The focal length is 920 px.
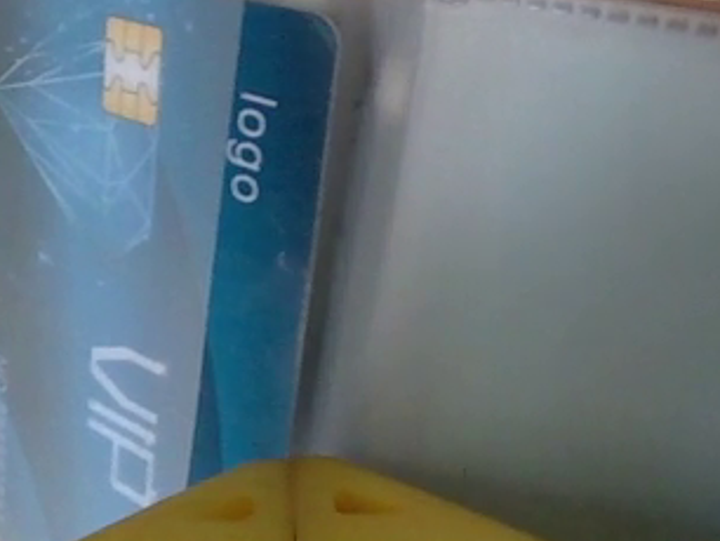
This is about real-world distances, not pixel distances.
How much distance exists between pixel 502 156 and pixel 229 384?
0.04m

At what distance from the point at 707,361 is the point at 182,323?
2.24 inches

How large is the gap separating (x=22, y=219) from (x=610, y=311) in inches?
3.05

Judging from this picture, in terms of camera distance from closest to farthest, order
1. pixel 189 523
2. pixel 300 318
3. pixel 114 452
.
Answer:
pixel 189 523
pixel 300 318
pixel 114 452

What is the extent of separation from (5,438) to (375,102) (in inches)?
3.22

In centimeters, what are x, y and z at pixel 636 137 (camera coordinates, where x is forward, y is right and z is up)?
(7.8, 2.3, 1.1)

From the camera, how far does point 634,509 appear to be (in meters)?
0.09

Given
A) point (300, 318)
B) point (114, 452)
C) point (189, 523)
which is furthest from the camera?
point (114, 452)

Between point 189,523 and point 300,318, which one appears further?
point 300,318

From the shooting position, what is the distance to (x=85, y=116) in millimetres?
109

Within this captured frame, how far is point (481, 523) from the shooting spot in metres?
0.08

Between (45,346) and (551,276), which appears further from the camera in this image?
(45,346)

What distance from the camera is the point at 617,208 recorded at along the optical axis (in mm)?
80

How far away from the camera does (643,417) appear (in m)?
0.08

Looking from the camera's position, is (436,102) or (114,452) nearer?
(436,102)

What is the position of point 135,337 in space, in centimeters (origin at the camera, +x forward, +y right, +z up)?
(11.3, -2.8, -0.8)

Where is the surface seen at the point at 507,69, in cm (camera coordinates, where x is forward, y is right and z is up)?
(8.2, 1.3, 1.8)

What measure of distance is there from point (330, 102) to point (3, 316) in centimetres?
6.5

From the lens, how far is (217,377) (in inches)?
4.21

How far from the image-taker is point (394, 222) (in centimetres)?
9.2

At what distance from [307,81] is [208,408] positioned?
4.1 centimetres

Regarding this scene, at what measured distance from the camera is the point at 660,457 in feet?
0.28

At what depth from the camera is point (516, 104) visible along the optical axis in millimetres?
82
